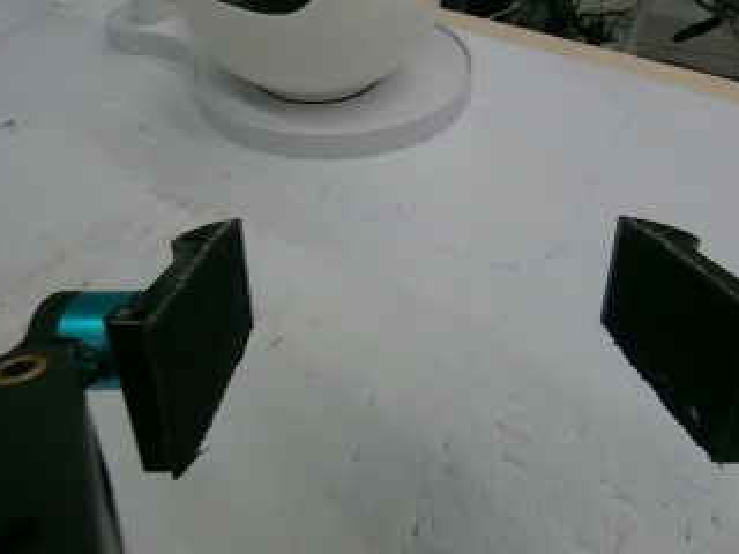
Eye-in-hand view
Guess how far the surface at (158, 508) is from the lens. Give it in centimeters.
Somewhere near 14.5 centimeters.
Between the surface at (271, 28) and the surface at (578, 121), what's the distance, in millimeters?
172 millimeters
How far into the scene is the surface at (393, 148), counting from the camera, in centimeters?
About 25.9 centimeters from the camera.
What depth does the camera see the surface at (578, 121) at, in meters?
0.277 meters.
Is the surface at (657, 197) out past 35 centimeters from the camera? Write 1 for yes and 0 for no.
0
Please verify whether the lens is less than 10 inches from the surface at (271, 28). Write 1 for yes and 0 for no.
1
